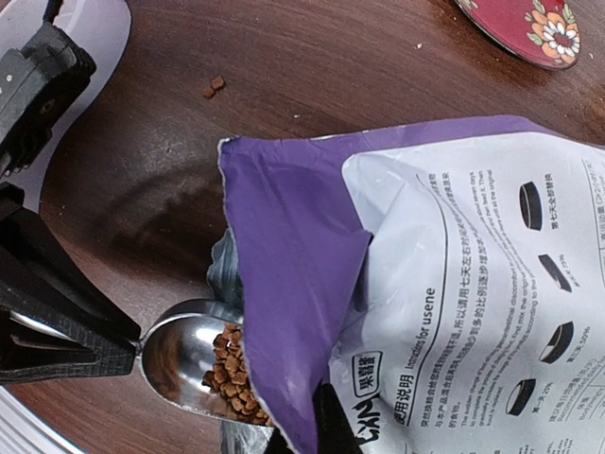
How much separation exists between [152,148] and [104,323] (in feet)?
0.420

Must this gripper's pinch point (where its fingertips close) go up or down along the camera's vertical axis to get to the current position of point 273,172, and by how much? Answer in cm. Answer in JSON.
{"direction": "up", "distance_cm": 7.2}

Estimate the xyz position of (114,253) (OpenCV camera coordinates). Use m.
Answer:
(-0.132, 0.020, 0.192)

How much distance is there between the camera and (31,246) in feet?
0.324

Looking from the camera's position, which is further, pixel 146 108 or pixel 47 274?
pixel 146 108

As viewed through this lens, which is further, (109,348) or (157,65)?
(157,65)

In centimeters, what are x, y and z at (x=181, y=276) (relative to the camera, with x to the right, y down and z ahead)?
(-8.1, 3.3, 19.3)

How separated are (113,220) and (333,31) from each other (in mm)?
207

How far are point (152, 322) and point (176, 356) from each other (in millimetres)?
66

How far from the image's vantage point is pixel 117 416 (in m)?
0.183

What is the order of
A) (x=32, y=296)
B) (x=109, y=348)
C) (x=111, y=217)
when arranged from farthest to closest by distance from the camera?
(x=111, y=217), (x=109, y=348), (x=32, y=296)

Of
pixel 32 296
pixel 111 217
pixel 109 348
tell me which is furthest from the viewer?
pixel 111 217

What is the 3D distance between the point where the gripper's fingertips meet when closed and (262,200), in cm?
6.4

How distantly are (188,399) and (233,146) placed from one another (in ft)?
0.396

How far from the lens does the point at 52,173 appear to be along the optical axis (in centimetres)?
19.5

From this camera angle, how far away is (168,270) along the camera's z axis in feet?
0.632

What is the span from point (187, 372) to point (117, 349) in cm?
4.5

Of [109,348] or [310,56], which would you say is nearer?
[109,348]

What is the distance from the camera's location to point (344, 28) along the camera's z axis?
20.8 cm

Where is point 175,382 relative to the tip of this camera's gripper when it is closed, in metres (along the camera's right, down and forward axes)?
(-0.066, 0.023, 0.043)

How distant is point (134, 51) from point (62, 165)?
105 millimetres

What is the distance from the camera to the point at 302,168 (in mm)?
116

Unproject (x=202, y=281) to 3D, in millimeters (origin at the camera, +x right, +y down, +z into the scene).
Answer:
(-66, 36, 193)

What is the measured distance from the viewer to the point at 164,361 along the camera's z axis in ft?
0.437

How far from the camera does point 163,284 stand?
0.192 metres

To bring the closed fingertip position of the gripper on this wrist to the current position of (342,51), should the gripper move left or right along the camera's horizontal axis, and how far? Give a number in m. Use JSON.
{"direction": "right", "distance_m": 0.024}

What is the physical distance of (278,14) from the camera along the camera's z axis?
0.680 feet
